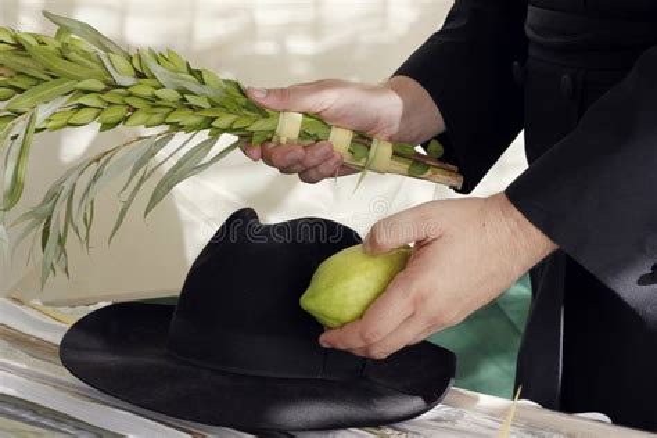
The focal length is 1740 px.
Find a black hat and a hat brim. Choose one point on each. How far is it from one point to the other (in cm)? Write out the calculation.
Black hat: at (251, 343), depth ≈ 153.3 cm
Hat brim: at (240, 397), depth ≈ 147.8 cm
Difference across the image ≈ 4.2 cm
Depth difference = 153.3 - 147.8 = 5.5 cm
Total distance = sqrt(difference across the image^2 + depth difference^2) = sqrt(4.2^2 + 5.5^2) = 6.9 cm
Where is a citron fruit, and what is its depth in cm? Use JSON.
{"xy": [351, 284], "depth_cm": 146.4}
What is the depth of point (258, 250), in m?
1.563
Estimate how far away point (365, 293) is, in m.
1.469
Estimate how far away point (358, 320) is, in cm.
146.0
